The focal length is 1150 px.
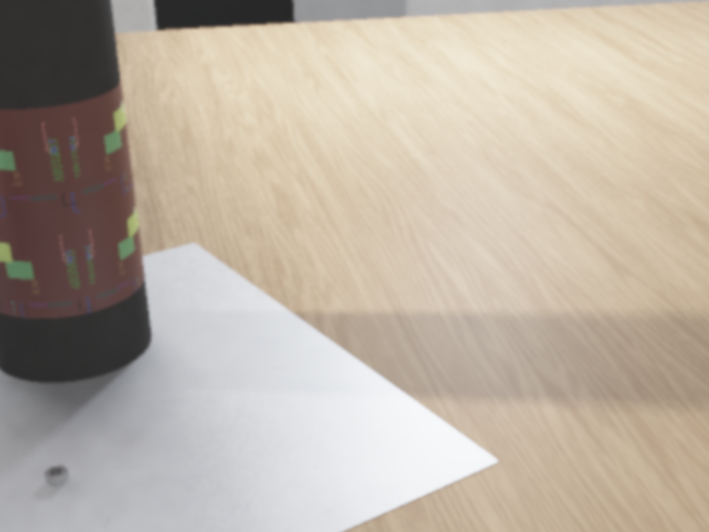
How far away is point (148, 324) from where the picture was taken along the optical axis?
2.261 ft

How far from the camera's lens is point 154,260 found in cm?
80.0

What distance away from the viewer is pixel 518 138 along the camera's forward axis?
1020 mm

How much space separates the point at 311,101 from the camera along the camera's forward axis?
1128mm

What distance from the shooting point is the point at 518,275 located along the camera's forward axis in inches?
30.08

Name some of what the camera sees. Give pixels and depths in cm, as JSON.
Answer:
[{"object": "bottle", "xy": [31, 88], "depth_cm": 58.7}]

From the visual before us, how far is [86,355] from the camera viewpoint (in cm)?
65.2

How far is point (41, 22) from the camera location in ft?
1.892

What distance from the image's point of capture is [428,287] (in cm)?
75.0

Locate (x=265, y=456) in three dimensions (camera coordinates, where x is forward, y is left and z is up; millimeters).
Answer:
(582, 43, -95)
